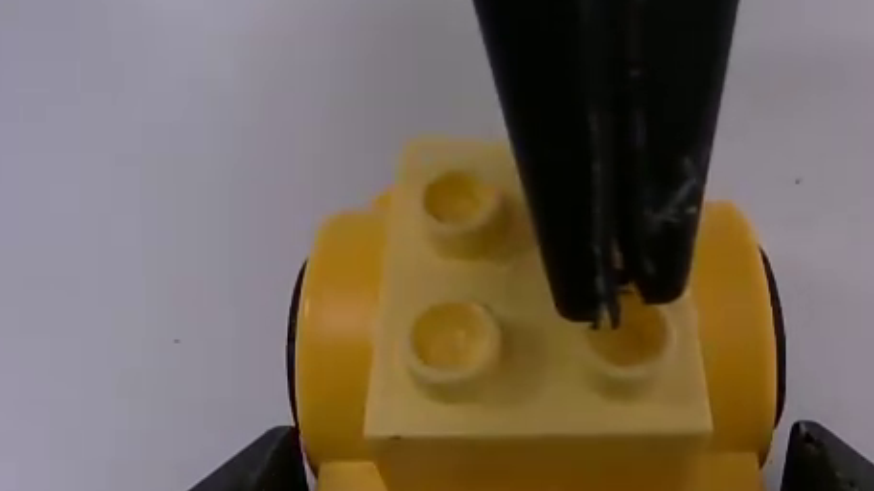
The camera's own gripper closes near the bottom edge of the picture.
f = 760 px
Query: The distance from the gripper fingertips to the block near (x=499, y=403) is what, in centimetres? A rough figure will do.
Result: approx. 3 cm
